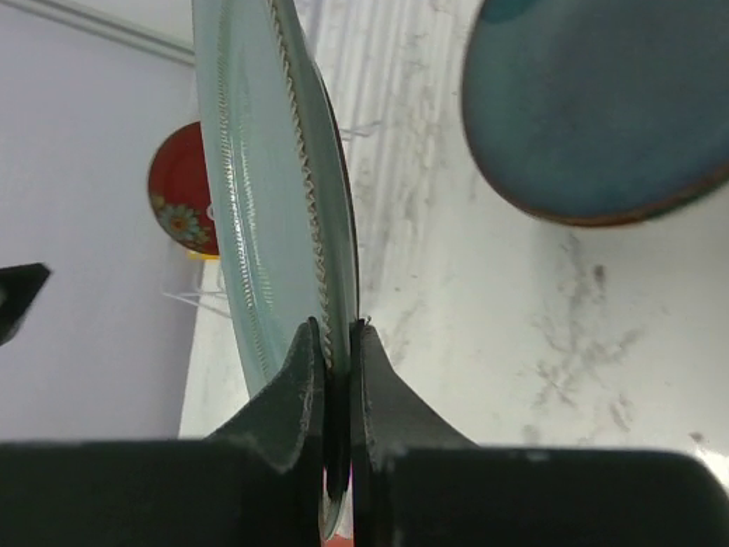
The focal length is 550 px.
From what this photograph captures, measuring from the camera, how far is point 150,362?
90.6 cm

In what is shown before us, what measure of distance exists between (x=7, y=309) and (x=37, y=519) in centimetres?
44.4

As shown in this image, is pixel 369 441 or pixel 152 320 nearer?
pixel 369 441

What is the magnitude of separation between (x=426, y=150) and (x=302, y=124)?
14.38 inches

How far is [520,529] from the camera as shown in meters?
0.032

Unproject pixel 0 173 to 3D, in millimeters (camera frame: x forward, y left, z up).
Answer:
(766, 525, 145)

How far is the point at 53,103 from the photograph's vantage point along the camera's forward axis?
0.796m

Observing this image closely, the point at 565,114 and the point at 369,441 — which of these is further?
the point at 565,114

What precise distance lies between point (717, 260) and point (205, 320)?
72.5 cm

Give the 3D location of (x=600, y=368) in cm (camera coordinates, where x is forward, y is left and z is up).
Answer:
(31.1, -13.2, -5.3)

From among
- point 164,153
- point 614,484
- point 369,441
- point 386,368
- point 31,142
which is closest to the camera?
point 614,484

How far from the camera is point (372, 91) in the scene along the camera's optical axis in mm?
544

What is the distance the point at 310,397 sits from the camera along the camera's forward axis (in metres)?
0.094

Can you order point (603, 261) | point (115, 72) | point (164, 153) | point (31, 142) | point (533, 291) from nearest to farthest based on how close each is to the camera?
point (603, 261) → point (533, 291) → point (164, 153) → point (31, 142) → point (115, 72)

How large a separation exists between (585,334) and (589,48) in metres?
0.166

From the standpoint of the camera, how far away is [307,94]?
0.362 ft

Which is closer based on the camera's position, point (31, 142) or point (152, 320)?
point (31, 142)

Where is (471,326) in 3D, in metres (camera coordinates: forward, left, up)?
(0.396, -0.077, -0.037)

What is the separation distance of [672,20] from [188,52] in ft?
2.571

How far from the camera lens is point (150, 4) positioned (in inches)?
29.81

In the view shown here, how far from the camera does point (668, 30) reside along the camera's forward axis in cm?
28.1

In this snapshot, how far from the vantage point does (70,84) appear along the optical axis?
80.7 centimetres

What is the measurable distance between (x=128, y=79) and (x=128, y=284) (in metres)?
0.328
